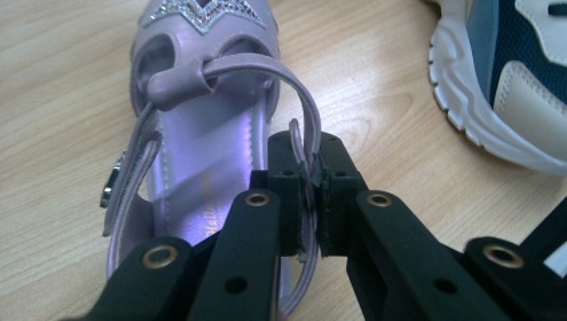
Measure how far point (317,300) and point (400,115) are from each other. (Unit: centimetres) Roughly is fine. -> 11 centimetres.
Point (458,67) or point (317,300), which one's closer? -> Point (317,300).
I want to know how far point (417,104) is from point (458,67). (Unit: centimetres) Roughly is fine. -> 3 centimetres.
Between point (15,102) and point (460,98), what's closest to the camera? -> Point (15,102).
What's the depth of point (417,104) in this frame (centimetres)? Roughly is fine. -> 18 centimetres.
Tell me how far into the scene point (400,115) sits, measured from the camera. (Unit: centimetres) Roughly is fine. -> 17 centimetres.
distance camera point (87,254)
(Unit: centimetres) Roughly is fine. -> 12 centimetres.
